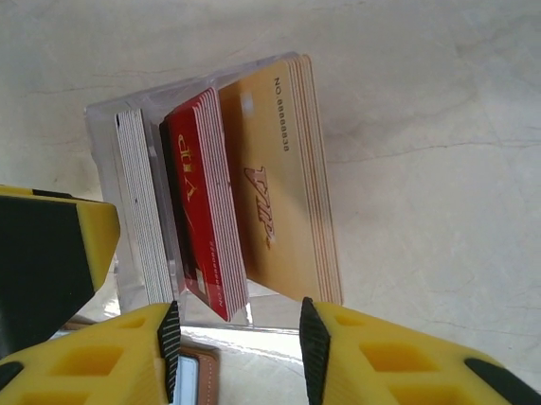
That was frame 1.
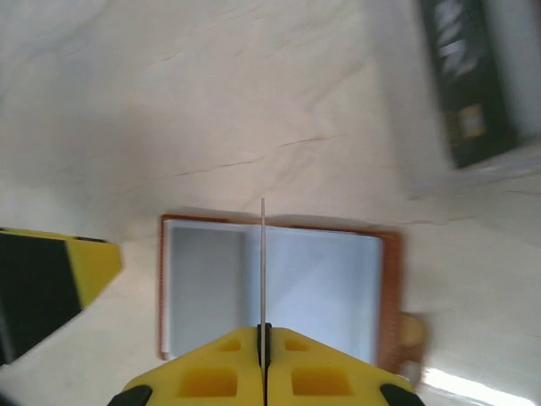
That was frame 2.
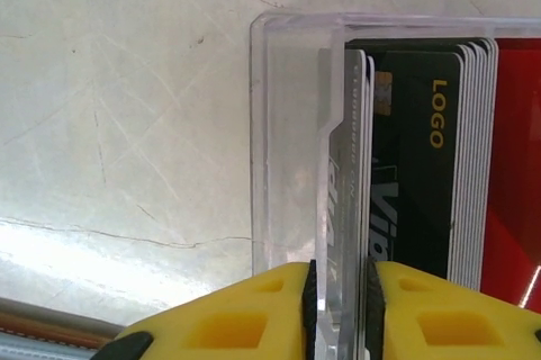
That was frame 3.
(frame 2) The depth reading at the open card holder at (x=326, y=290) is 18.0 cm.
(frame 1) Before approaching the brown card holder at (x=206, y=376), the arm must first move 1.8 cm left and 12.5 cm down.
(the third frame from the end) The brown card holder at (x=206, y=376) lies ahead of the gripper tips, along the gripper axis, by 7.6 cm.
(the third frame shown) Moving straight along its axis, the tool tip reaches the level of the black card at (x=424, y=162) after 1.7 cm.
